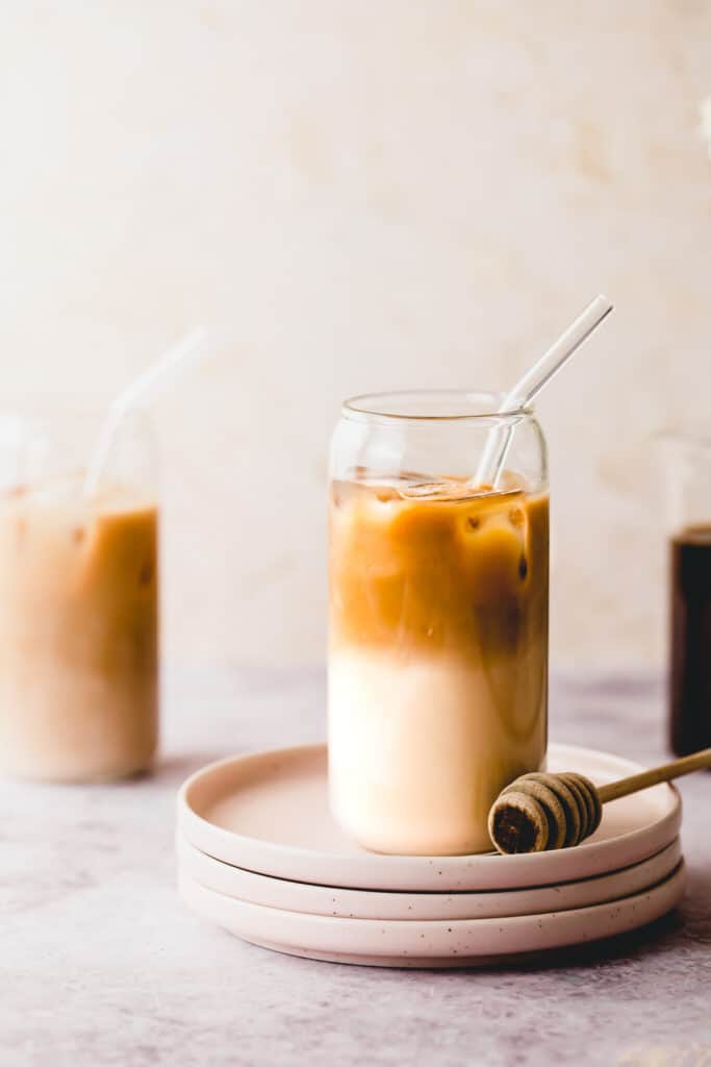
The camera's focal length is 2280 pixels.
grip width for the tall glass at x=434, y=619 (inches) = 3
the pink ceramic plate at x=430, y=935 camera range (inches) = 28
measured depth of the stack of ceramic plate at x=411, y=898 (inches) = 28
